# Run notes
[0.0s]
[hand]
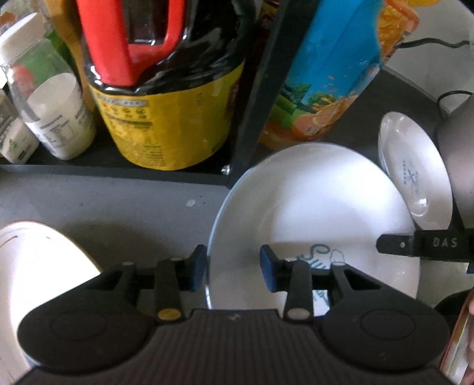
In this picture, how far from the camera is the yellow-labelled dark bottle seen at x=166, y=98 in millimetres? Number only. 91
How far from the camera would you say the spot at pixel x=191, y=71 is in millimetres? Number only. 86
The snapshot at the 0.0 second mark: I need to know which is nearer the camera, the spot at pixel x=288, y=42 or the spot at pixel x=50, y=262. spot at pixel x=288, y=42
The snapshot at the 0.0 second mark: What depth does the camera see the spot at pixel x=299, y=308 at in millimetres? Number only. 63
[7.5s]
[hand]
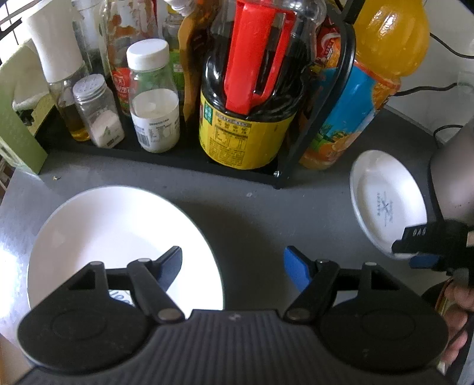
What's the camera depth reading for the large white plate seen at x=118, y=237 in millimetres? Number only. 210
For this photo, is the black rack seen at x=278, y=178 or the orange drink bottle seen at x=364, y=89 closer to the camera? orange drink bottle
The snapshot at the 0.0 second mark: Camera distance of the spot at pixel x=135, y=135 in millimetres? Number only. 115
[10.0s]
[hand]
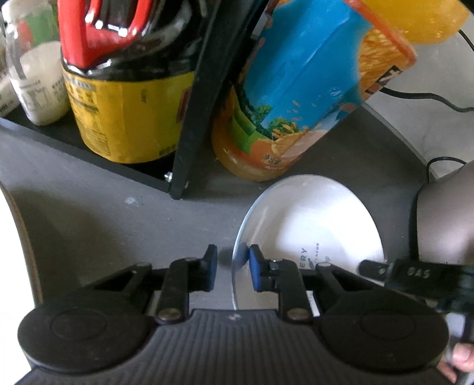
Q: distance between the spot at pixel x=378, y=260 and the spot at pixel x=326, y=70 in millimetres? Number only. 191
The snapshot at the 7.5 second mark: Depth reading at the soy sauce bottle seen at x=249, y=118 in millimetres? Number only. 180
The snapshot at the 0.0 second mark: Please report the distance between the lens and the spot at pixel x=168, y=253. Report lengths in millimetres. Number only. 164
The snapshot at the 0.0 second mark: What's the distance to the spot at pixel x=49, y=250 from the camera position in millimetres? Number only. 122
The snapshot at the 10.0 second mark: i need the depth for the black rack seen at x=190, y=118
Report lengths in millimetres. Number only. 90
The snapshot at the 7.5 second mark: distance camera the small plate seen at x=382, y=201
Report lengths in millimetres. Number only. 288
